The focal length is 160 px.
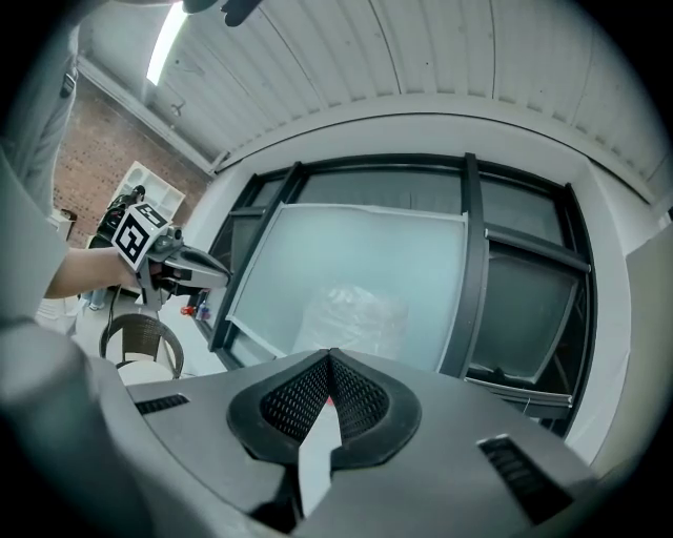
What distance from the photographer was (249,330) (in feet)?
3.83

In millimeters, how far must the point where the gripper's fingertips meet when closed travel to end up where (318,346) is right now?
239

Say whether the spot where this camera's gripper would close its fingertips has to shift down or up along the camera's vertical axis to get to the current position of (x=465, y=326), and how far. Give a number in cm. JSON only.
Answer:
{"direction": "down", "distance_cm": 21.0}

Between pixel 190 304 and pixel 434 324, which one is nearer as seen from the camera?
pixel 434 324

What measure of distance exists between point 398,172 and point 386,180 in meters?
0.13

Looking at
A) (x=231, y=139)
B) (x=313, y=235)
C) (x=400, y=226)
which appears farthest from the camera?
(x=231, y=139)

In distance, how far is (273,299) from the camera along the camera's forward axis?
1.16 metres

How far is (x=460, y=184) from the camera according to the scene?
95.0 cm

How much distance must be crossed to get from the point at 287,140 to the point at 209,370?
2.26 meters

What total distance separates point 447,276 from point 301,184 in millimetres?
1646

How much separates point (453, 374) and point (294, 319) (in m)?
0.96

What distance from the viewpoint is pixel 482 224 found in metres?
0.67

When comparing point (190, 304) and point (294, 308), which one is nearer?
point (294, 308)

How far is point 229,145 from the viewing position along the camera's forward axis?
1.82 metres

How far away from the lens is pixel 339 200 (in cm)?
135.2

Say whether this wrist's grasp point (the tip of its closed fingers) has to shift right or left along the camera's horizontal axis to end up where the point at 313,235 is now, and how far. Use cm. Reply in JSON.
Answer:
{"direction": "left", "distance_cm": 16.8}

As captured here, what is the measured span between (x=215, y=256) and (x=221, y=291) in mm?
540

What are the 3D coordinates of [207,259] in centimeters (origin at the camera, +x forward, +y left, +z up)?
(22.9, 22.1, 1.7)

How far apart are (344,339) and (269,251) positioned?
1258 millimetres

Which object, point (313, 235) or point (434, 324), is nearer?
point (434, 324)

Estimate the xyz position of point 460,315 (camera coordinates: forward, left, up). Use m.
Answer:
(0.613, -0.571, -0.218)

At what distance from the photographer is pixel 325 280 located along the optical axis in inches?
41.01

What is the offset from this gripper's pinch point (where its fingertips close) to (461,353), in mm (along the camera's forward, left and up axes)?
(453, -568, -330)

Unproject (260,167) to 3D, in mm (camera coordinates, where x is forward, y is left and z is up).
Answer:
(1859, 1052, 1399)

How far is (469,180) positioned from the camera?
76.0 centimetres

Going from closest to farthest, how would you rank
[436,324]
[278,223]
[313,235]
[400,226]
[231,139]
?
[436,324]
[400,226]
[313,235]
[278,223]
[231,139]

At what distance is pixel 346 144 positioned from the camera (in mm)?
1208
